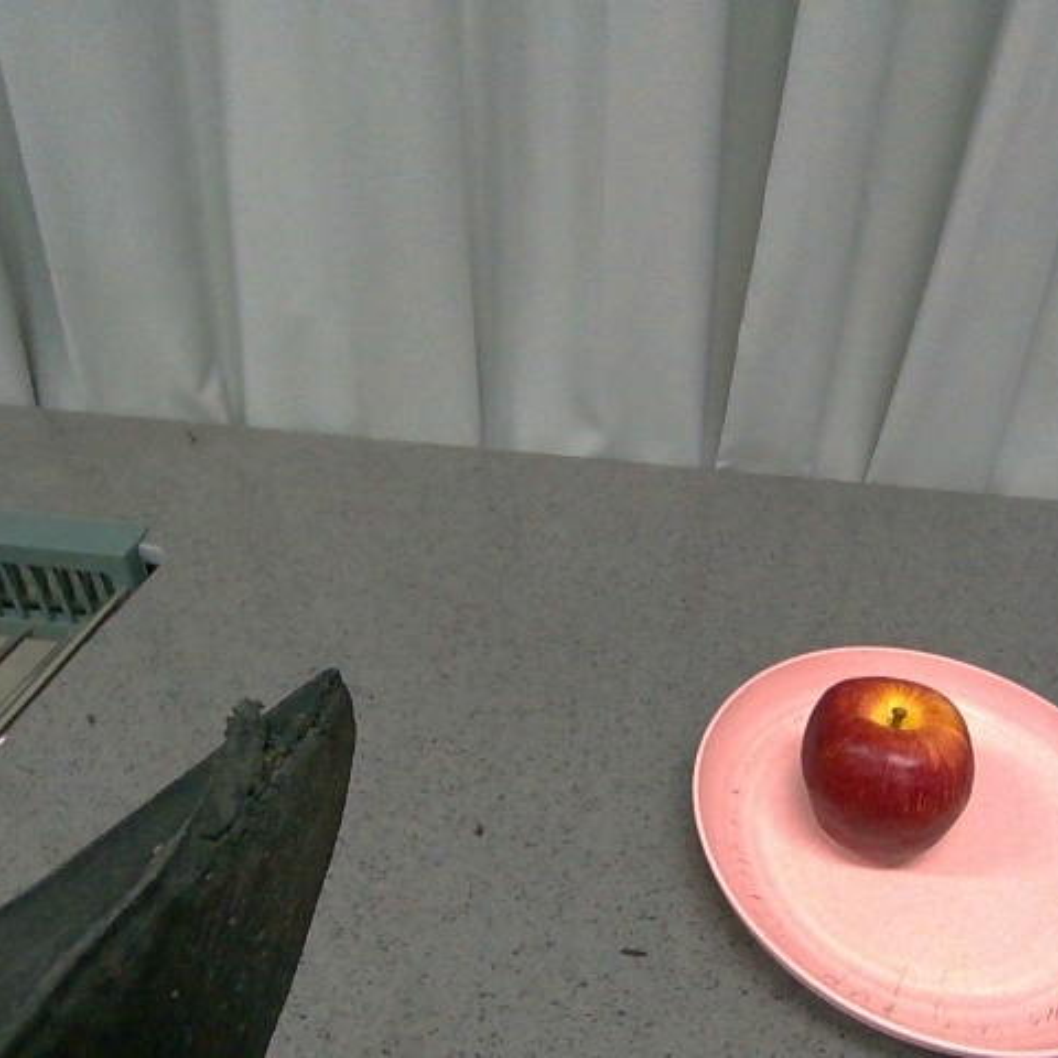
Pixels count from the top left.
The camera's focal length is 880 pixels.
the apple at [887, 763] width (real) = 74 mm
point-to-point distance the plate at [986, 937]–the apple at [887, 763] = 92 mm
the greenish slatted rack at [16, 598] vs the apple at [887, 763] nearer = The apple
the plate at [986, 937] observed depth = 386 mm
